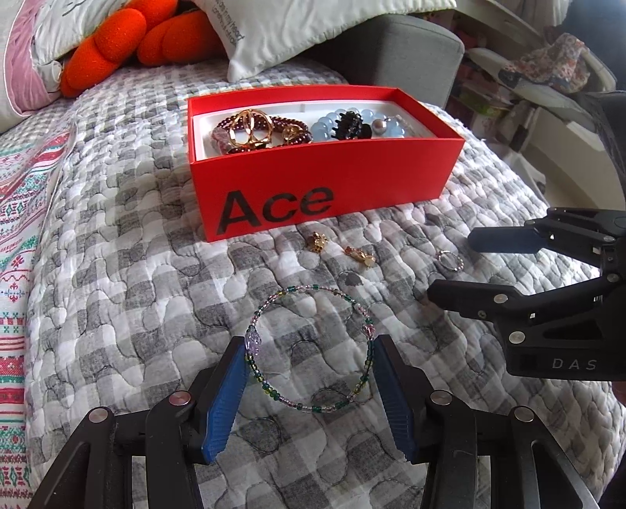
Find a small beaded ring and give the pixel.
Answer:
(449,260)

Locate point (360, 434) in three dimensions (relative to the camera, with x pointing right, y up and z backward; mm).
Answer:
(20, -75, -109)

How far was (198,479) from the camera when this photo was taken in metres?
0.086

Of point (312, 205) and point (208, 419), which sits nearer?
point (208, 419)

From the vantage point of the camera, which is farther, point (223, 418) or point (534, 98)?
point (534, 98)

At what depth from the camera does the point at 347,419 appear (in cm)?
11.3

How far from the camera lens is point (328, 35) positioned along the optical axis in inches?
13.70

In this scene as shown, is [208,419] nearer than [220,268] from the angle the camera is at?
Yes

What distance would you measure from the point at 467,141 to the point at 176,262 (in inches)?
13.84

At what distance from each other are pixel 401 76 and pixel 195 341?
0.470 metres

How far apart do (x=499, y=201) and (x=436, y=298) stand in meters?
0.163

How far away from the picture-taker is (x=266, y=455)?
9.8cm

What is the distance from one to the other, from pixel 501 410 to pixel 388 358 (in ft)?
0.291

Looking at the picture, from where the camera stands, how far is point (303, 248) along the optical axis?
0.570 feet

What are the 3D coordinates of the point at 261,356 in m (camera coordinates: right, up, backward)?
(-0.024, -0.043, -0.127)

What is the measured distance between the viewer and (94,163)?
210 mm

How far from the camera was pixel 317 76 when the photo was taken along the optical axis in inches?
16.42

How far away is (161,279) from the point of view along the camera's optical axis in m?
0.146
